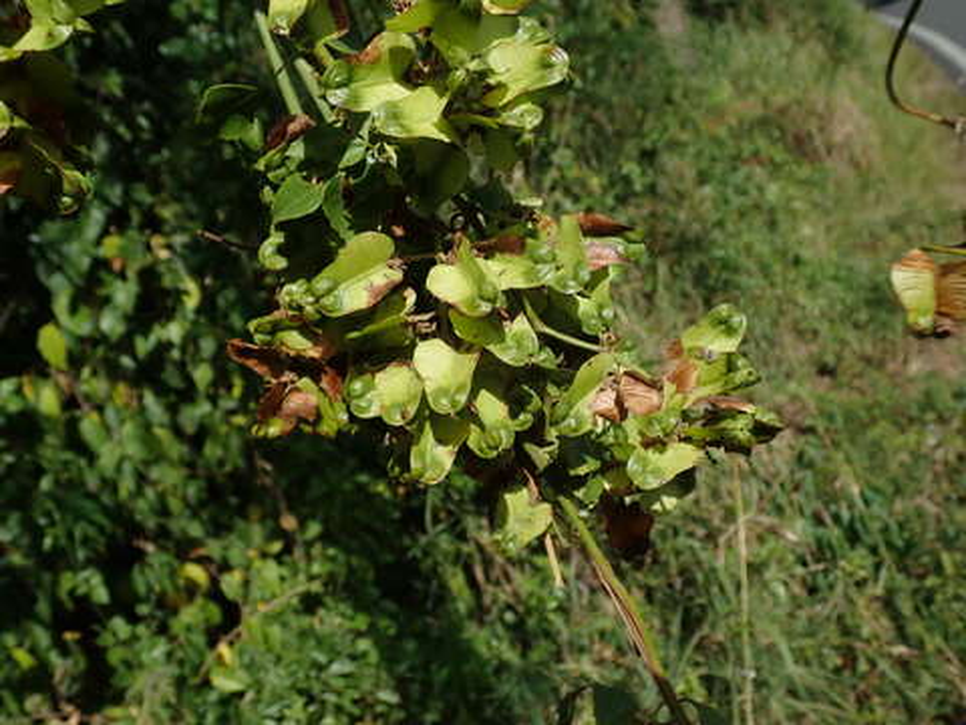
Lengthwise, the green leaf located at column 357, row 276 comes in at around 29 millimeters.
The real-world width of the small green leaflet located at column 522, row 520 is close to 16 millimeters.
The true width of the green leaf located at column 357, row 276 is 18 millimeters.
